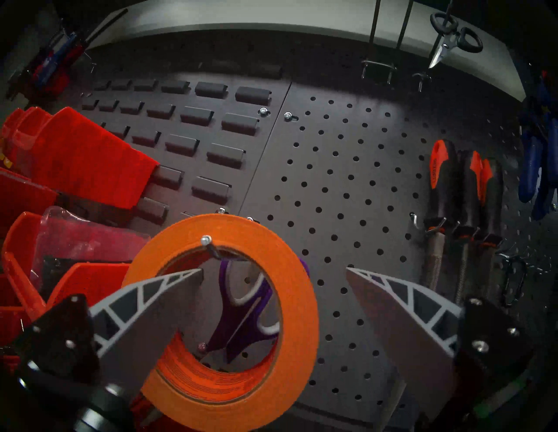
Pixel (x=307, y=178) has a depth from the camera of 10 inches.
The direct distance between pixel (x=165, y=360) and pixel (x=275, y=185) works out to 8 inches.
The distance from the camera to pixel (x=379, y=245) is 9 inches.
